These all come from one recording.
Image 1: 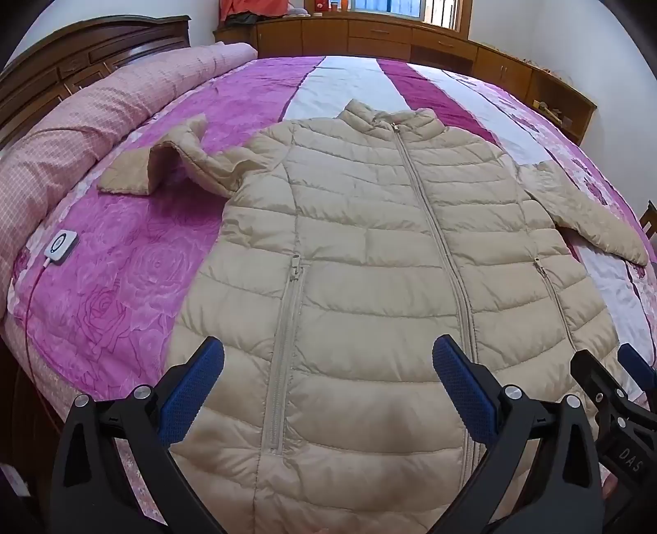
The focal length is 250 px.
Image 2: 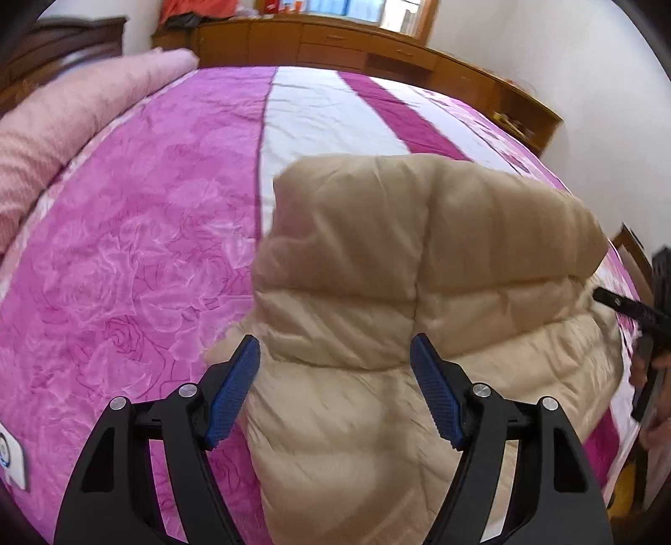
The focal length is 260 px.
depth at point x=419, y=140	20.1 in
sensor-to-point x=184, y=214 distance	10.5 in
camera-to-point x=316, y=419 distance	4.8 in
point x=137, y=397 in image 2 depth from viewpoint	5.8 in
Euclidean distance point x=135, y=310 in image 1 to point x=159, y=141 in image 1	7.1 in
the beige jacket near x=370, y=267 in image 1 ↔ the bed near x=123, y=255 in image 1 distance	10.9 in
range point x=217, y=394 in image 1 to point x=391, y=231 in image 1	7.8 in
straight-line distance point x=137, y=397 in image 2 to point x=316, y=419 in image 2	6.0 in
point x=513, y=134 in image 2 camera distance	57.8 in
